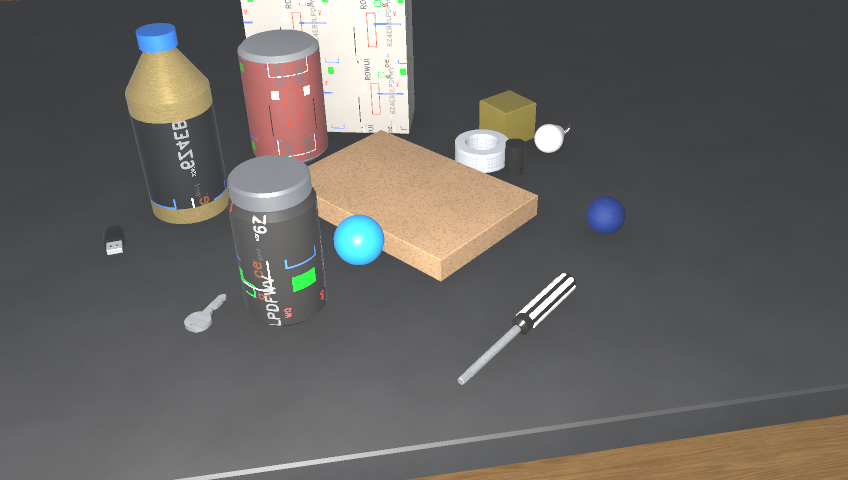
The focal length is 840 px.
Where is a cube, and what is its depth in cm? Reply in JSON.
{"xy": [508, 115], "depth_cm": 79.8}
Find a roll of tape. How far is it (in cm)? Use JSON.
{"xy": [481, 150], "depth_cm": 77.8}
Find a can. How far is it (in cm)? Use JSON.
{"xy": [284, 94], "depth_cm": 75.5}
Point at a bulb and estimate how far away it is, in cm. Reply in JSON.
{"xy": [551, 136], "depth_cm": 79.2}
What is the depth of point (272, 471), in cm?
50.1
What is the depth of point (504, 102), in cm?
81.5
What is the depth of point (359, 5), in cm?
77.7
